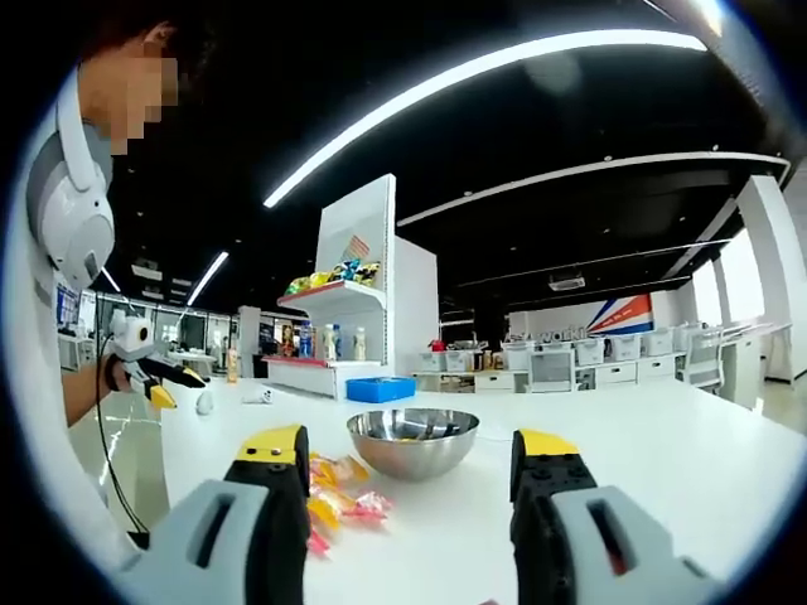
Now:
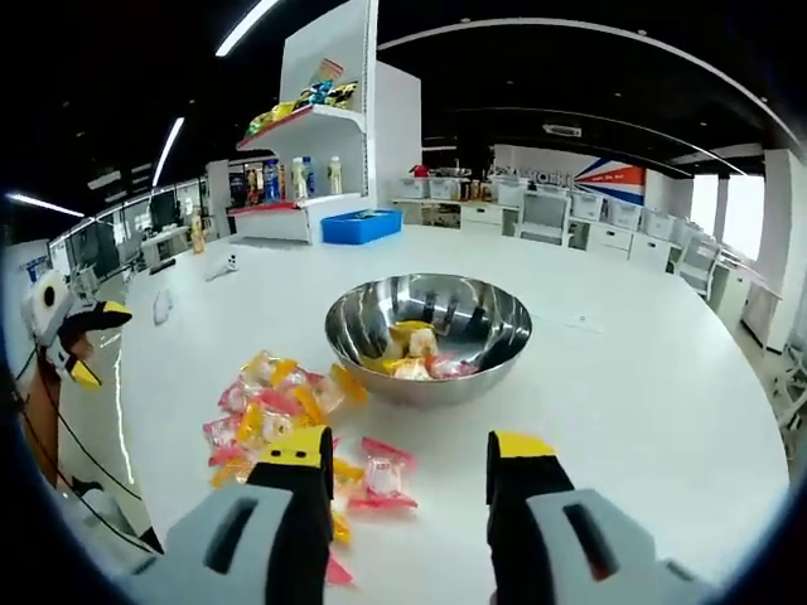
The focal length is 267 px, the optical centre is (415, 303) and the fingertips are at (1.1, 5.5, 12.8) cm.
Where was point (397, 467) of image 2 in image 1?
[381, 498]
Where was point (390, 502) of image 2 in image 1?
[370, 514]
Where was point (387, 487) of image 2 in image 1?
[369, 504]
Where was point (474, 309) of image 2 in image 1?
[447, 424]
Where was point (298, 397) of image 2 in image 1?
[318, 468]
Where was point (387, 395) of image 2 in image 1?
[387, 469]
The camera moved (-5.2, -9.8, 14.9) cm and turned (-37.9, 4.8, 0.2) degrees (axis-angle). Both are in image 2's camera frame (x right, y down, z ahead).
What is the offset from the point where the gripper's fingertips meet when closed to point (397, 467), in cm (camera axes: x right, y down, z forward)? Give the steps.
Same point in image 1: (381, 498)
Lens distortion: too large to triangulate
Depth by eye ≈ 17.6 cm
Right of the camera ≈ -1.4 cm
Down from the camera ≈ 12.6 cm
From the fingertips = (right, down, depth) - fingertips = (-1.4, 12.6, 17.6) - (1.1, 5.5, 12.8) = (-2.5, 7.1, 4.8) cm
Would closing now pinch that exact spot? no
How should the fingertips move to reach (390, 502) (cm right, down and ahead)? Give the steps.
Same point in image 1: (370, 514)
Lens distortion: too large to triangulate
Depth by eye ≈ 15.2 cm
Right of the camera ≈ -1.8 cm
Down from the camera ≈ 14.3 cm
From the fingertips = (right, down, depth) - fingertips = (-1.8, 14.3, 15.2) - (1.1, 5.5, 12.8) = (-2.9, 8.8, 2.4) cm
Would closing now pinch that exact spot? no
